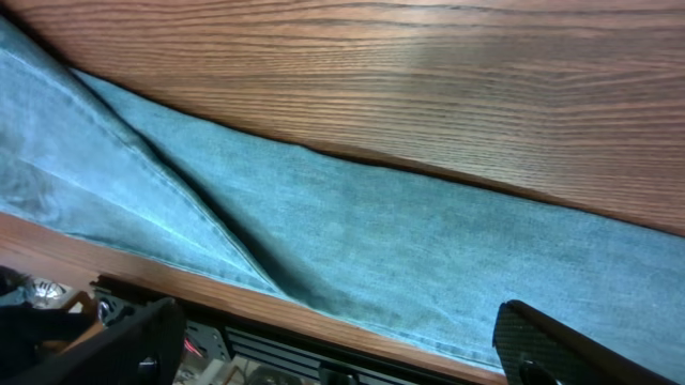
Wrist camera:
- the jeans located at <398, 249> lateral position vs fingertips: 5 centimeters to the right
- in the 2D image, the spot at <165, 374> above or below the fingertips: below
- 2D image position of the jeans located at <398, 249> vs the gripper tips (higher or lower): higher
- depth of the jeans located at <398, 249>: 29 centimeters
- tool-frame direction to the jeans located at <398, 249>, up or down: down
